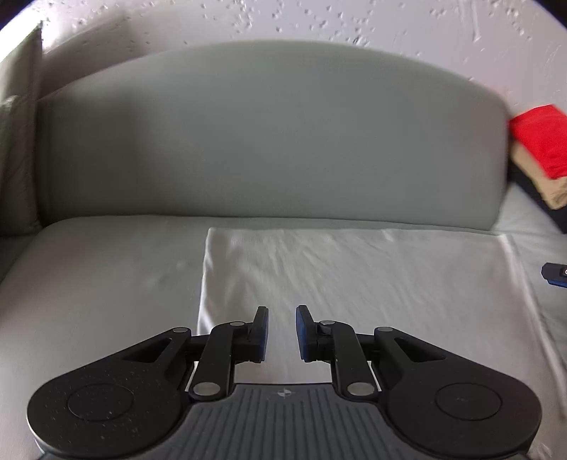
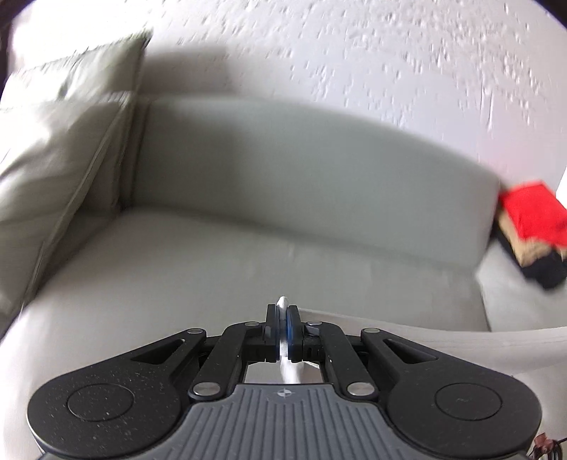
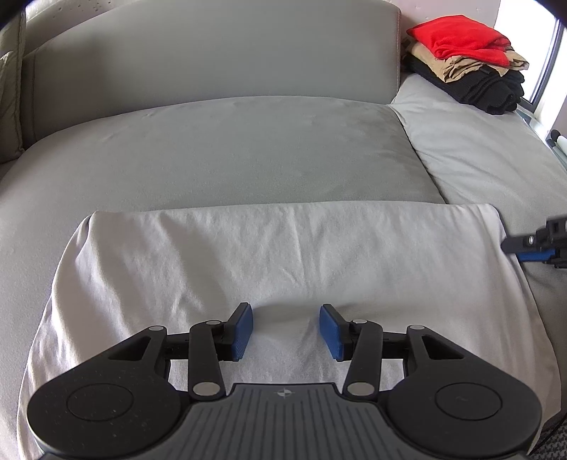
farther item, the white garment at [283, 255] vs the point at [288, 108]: The point at [288, 108]
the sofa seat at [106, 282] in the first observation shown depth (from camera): 0.245 metres
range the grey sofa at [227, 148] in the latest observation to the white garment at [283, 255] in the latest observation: 0.175 metres
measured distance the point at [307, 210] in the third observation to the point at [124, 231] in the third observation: 0.162 metres
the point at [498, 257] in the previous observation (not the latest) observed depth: 0.492 metres
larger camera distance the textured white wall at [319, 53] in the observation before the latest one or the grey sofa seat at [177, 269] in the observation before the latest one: The textured white wall
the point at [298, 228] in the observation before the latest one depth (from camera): 0.578 metres
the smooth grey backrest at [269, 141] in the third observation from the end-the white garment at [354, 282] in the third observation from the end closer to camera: The white garment
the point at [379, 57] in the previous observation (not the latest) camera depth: 0.487 metres
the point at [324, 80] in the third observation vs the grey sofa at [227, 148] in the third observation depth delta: 0.121 metres
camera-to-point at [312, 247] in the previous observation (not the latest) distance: 0.521 metres
